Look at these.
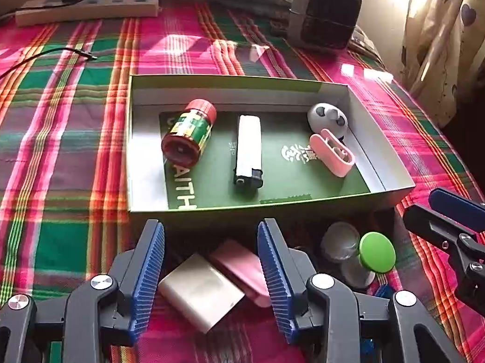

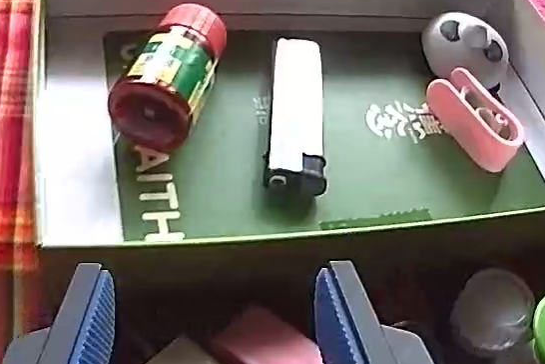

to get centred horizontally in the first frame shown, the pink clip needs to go left.
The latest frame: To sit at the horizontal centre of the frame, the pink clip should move left.
